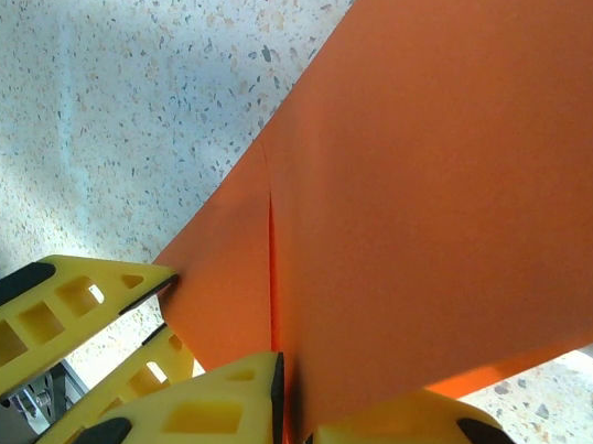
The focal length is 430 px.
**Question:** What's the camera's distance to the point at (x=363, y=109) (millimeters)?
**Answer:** 102 mm

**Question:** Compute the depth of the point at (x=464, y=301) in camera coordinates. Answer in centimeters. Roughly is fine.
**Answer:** 7 cm

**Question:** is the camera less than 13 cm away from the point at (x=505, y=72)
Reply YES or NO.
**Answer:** YES

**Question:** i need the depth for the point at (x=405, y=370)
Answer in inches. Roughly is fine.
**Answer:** 3 in

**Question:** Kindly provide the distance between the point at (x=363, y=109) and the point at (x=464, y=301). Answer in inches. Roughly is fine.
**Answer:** 2 in

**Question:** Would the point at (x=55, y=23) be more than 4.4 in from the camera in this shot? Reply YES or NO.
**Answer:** YES

